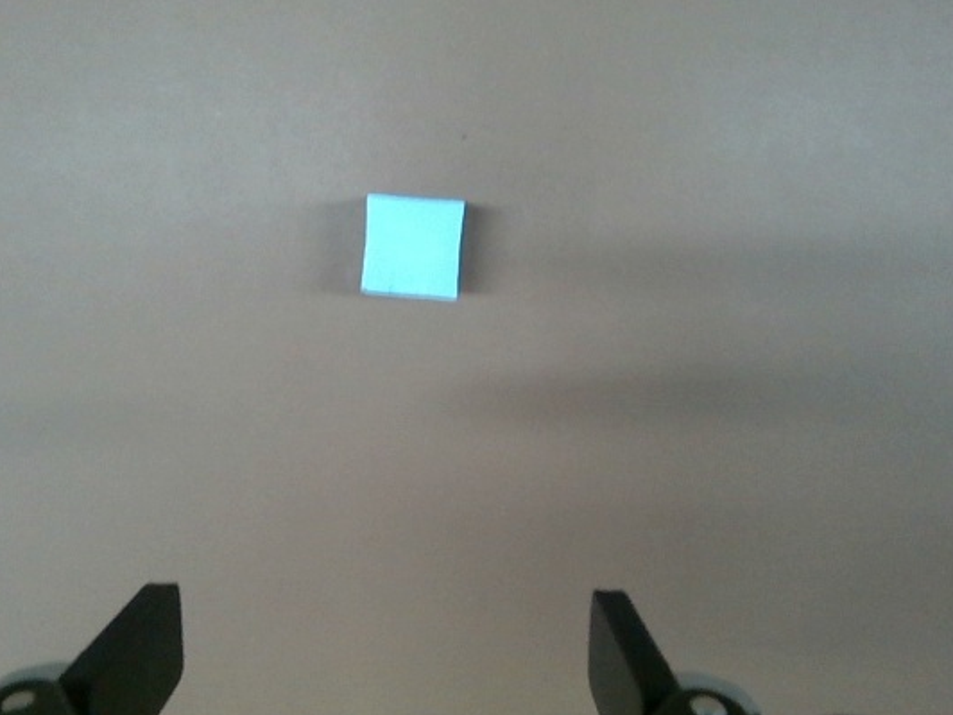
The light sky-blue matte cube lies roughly 30 centimeters from the fingertips.
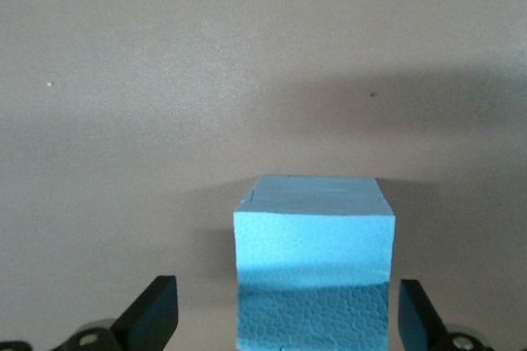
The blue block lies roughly 5 centimeters from the fingertips.
